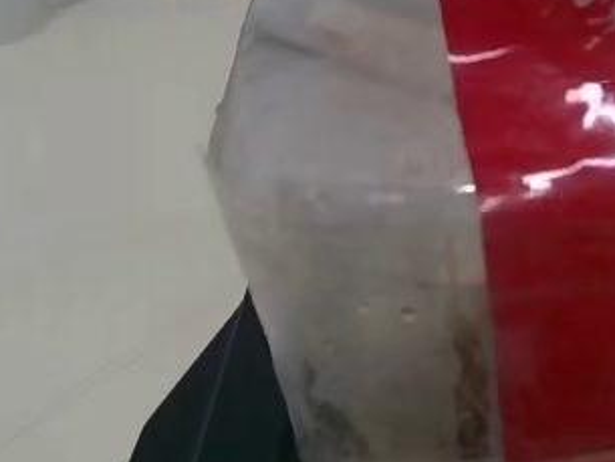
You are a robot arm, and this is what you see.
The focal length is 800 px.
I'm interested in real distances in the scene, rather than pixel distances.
[request] Between the point at 261,422 and the point at 208,428, how far is it?
[reply] About 0.004 m
[request] What's the camera's distance to the point at 309,378?
[reply] About 0.062 m
[request] How much is the distance from the point at 309,378 to the point at 315,402?
[reply] About 0.002 m
[request] For this image, determine the depth of the point at 315,402.
[reply] About 0.063 m
[request] what depth is the point at 259,414 at
[reply] About 0.066 m
[request] Estimate the camera's range to the point at 261,422.
[reply] About 0.066 m
